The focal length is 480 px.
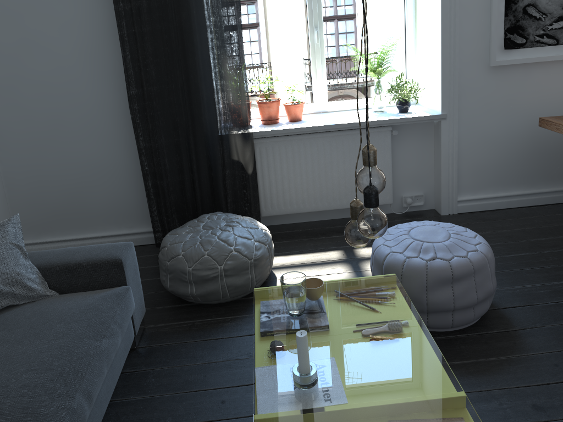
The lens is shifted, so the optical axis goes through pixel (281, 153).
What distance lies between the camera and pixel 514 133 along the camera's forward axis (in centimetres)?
352

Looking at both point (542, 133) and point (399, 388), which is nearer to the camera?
point (542, 133)

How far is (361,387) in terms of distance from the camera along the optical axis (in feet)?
32.2

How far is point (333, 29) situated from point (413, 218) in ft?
5.13

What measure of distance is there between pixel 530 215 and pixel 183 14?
278 cm

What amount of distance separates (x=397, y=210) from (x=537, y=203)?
1.04 m

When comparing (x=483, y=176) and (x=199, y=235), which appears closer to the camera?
(x=199, y=235)

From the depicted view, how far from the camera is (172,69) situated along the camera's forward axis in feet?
10.3

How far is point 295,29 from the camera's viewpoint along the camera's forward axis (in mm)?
3728

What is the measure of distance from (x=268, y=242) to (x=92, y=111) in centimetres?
155

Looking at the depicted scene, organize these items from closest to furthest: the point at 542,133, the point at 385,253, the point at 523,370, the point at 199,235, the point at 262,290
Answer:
1. the point at 523,370
2. the point at 385,253
3. the point at 199,235
4. the point at 542,133
5. the point at 262,290

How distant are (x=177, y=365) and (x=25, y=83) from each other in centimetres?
217

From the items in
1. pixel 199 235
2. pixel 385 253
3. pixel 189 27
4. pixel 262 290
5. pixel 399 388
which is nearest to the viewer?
pixel 385 253

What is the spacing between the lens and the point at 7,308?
2090 mm

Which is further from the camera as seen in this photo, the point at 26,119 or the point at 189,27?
the point at 26,119

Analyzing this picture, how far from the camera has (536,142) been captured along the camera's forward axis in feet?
11.6

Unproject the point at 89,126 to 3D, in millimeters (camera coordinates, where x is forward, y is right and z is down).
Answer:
(3338, -1325, -184)

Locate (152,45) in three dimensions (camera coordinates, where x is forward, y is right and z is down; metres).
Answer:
(3.08, -0.82, -0.68)

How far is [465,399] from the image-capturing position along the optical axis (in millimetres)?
8587

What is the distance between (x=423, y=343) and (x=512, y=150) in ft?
22.6

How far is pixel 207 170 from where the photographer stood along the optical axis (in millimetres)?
3340

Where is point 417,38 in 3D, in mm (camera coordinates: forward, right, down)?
(3780, 1058, -899)

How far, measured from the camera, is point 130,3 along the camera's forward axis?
119 inches
